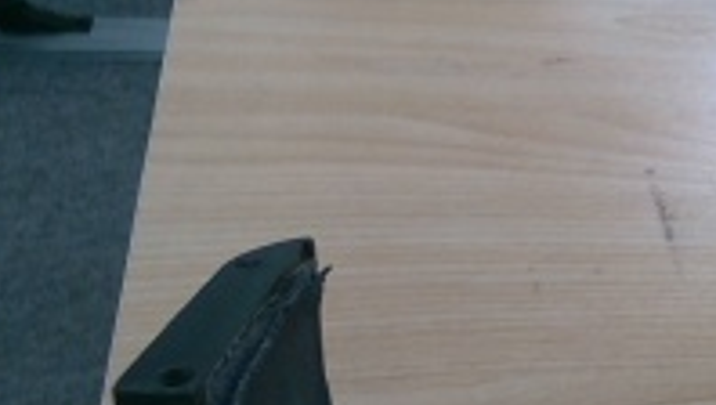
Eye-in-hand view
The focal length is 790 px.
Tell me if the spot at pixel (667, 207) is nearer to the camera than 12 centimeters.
No.

